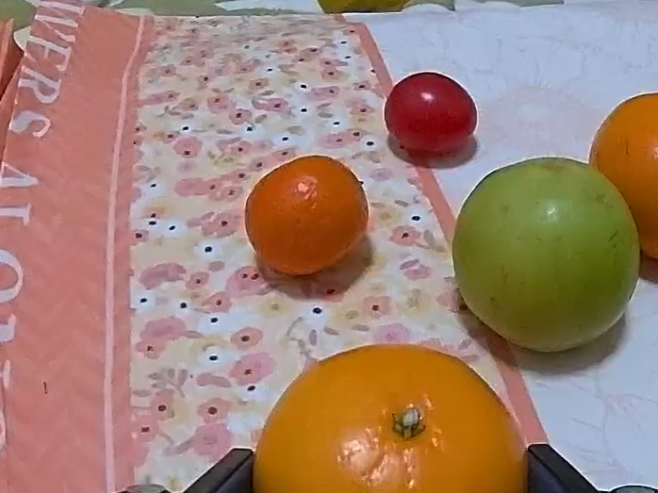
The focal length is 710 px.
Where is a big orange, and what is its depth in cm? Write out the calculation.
Pixel: (389, 461)
Endpoints: (254, 476), (525, 476)
Size in pixels = 525 - 254 = 271 px
Actual size ~ 5.3 cm
Depth = focal length * actual size / size in pixels = 710 * 5.3 / 271 = 13.9 cm
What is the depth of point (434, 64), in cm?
29.8
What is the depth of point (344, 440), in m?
0.129
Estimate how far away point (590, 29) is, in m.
0.320
